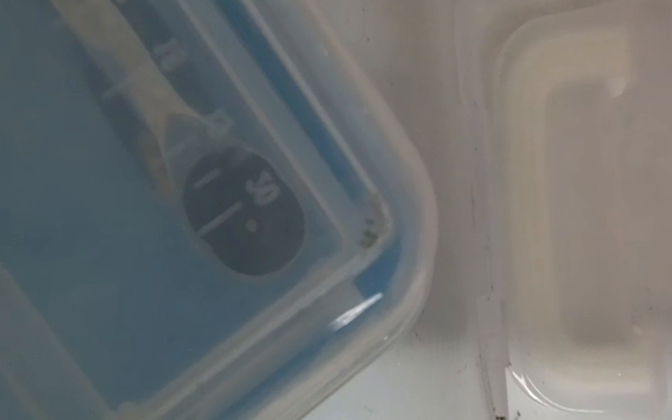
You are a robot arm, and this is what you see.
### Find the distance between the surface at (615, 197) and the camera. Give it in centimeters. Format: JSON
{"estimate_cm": 21}

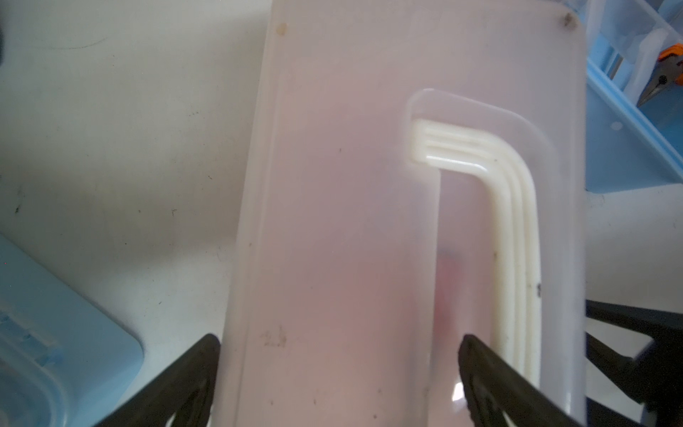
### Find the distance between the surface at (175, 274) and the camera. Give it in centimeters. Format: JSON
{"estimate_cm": 20}

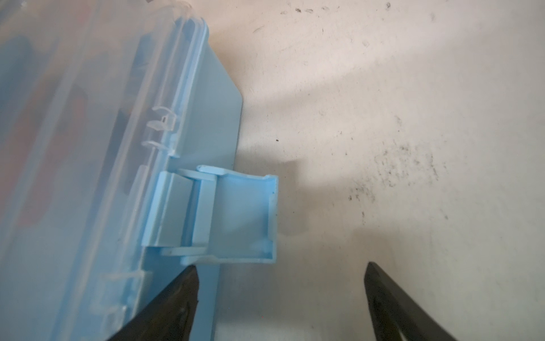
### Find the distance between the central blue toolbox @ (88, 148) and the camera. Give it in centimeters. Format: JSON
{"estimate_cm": 8}

